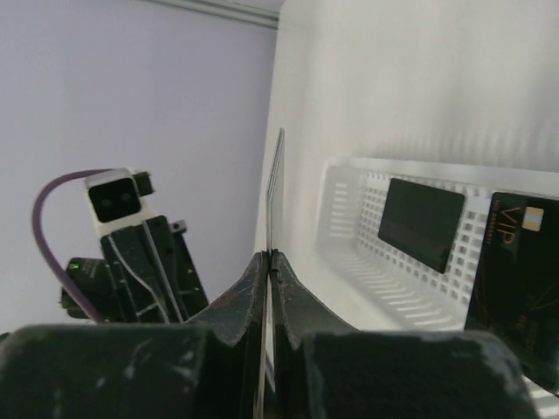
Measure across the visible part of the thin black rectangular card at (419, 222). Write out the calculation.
Real size: about 5.3 cm
Opposite edges: (411, 256), (429, 187)
Size in the image = sqrt((429 - 411)^2 + (256 - 187)^2) = 71 px
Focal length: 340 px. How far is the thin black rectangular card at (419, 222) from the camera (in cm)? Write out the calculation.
Distance from the camera = focal length * real size / size in the image = 340 * 5.3 / 71 = 25.4 cm
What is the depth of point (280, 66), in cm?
72.5
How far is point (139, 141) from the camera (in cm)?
80.1
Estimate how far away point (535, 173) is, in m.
0.14
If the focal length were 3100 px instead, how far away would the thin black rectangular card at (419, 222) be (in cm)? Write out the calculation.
Distance from the camera = focal length * real size / size in the image = 3100 * 5.3 / 71 = 231.4 cm
